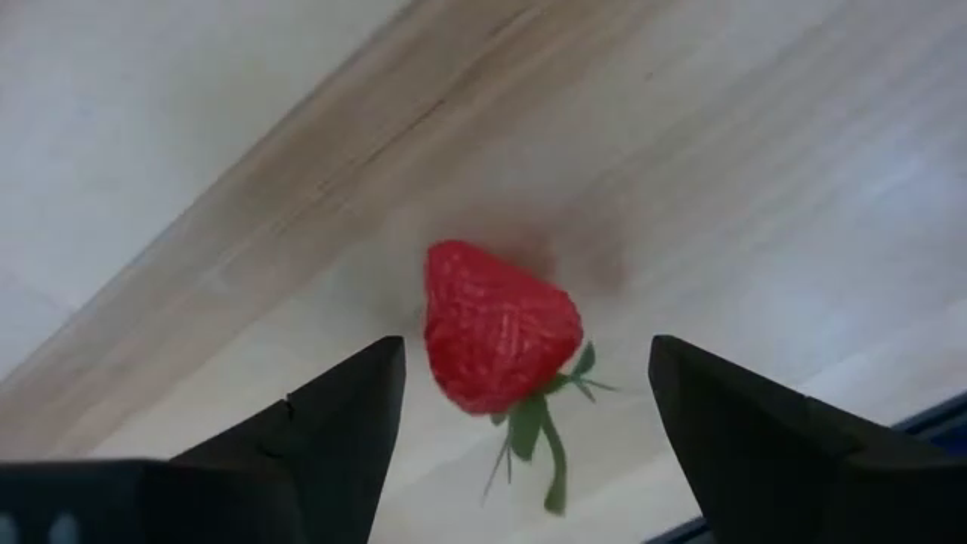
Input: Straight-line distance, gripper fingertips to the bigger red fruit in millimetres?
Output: Around 25 millimeters to the bigger red fruit.
